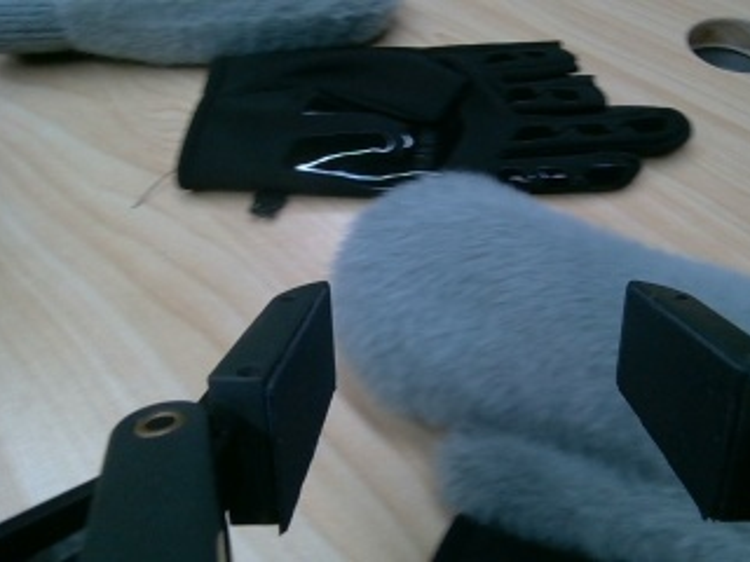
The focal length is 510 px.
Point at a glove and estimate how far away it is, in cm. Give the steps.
Position in the image: (341, 122)
Opposite edges: (192, 121), (682, 115)
Apparent span = √((682 − 192)² + (121 − 115)²) = 490 px
Physical span ≈ 21.8 cm
Distance from the camera = focal length × physical span / apparent span = 510 × 21.8 / 490 = 22.7 cm
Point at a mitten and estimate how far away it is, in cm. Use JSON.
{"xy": [158, 31], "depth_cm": 25.2}
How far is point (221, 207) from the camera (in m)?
0.22
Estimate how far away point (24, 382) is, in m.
0.17
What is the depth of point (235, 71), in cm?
25.1
